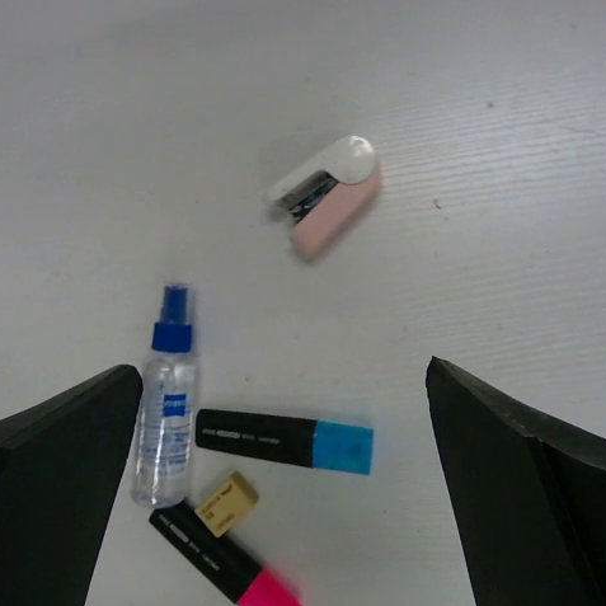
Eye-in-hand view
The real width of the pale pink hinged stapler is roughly 5.3 centimeters.
